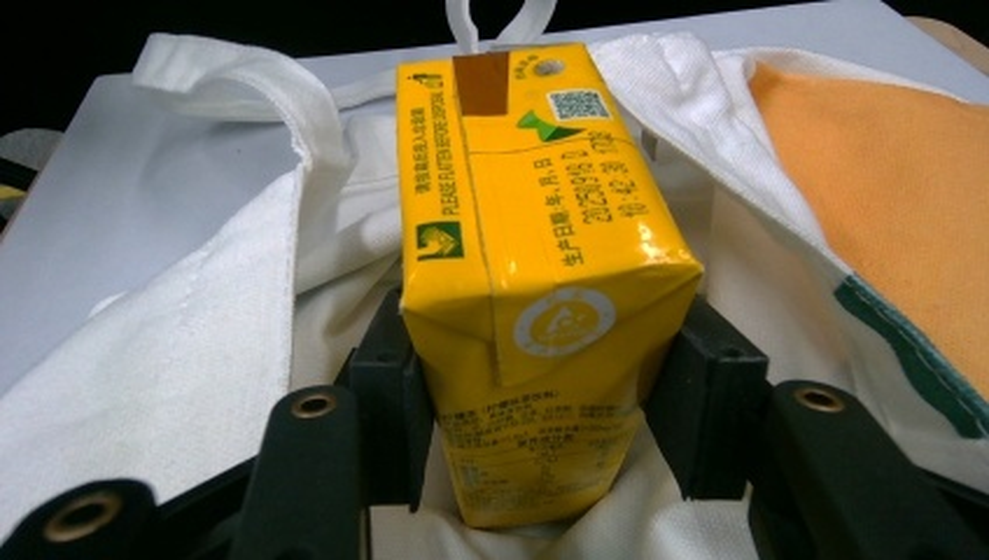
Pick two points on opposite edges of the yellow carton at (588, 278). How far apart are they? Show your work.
Physical size ~ 3.9 cm
Edge pixels: (405, 300), (697, 266)
Apparent size = sqrt((697 - 405)**2 + (300 - 266)**2) = 294 px
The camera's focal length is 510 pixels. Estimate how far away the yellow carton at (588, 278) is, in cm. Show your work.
Depth = focal length * physical size / apparent size = 510 * 3.9 / 294 = 6.8 cm
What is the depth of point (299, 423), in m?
0.06
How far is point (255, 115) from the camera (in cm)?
26.4
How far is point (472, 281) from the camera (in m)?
0.07
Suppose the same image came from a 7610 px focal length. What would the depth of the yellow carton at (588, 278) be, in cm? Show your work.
Depth = focal length * physical size / apparent size = 7610 * 3.9 / 294 = 100.9 cm
